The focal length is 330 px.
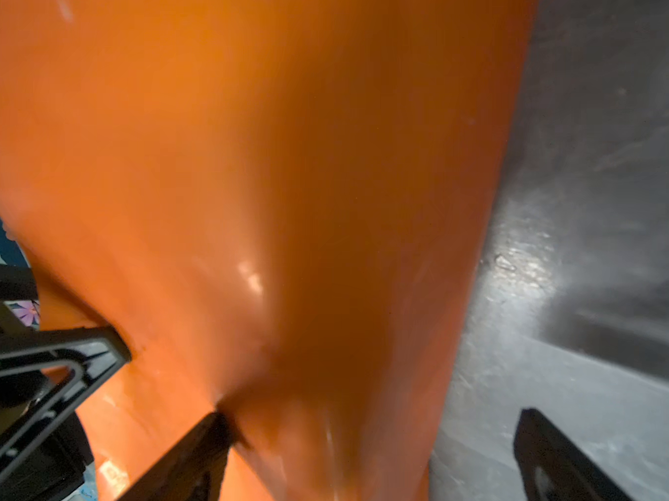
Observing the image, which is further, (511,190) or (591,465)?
(511,190)

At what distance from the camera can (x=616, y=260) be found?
0.083m

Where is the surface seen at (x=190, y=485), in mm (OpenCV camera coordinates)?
(-32, 49, 80)

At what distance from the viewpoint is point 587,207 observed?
83 millimetres

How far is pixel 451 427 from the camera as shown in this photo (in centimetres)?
14.5

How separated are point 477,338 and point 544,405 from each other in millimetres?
31

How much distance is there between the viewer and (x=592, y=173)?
0.079 metres

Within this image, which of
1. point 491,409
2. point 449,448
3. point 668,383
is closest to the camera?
point 668,383

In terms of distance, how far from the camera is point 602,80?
71mm

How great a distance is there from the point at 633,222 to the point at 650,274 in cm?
1.5

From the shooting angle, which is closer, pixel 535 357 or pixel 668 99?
pixel 668 99

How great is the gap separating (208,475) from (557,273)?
0.109 meters

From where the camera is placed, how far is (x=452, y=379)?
0.134m

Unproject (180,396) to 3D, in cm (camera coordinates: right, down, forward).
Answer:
(-5.5, 5.0, 13.1)

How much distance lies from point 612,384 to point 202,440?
0.119m

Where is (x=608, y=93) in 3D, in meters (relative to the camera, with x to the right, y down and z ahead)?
(0.066, -0.035, 0.071)

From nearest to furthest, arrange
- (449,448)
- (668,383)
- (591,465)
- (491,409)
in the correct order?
(591,465), (668,383), (491,409), (449,448)

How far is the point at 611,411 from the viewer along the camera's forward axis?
10.0cm

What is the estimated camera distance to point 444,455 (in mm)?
155

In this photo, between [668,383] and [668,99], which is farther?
[668,383]

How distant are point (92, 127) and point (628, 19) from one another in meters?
0.109

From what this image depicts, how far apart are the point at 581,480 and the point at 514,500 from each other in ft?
0.338

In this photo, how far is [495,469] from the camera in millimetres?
139
